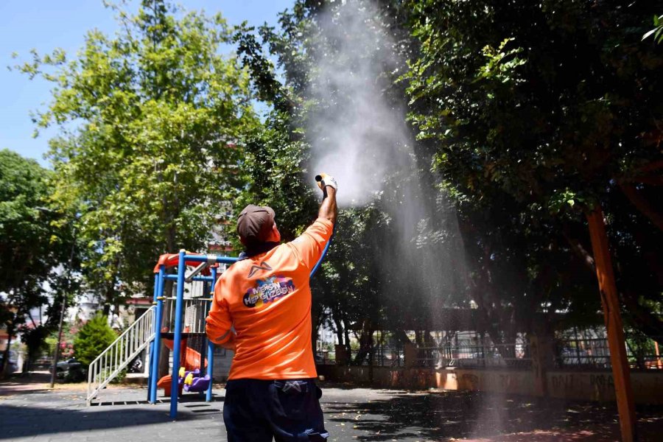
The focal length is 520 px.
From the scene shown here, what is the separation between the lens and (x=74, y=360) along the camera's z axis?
26812 mm

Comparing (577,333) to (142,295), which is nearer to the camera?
(577,333)

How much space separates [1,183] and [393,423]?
2469 cm

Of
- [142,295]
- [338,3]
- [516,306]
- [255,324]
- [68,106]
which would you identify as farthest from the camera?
[142,295]

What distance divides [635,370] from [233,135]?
14.9 meters

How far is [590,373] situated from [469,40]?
9065mm

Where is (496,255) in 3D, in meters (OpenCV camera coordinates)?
(4.63, 0.96, 14.60)

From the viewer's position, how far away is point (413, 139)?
10.4 metres

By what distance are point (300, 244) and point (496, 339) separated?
15.8m

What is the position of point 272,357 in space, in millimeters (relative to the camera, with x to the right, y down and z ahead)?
(-256, 597, 2281)

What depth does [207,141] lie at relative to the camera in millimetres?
20016

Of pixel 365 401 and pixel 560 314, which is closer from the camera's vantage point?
pixel 365 401

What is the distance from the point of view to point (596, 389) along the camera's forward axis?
1212 centimetres

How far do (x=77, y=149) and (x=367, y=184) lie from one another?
45.2 feet

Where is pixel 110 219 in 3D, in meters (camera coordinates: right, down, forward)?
(-8.14, -0.07, 19.19)

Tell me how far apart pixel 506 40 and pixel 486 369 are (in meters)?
11.6

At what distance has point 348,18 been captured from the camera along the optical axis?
10.7 meters

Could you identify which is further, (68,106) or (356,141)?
(68,106)

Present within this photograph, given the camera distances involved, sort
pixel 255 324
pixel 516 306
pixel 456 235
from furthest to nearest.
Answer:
pixel 516 306, pixel 456 235, pixel 255 324

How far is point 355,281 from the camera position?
1955 centimetres

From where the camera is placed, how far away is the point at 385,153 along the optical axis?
1092 centimetres

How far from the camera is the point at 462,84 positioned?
7.56m

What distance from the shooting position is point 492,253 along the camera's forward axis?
14.6 meters
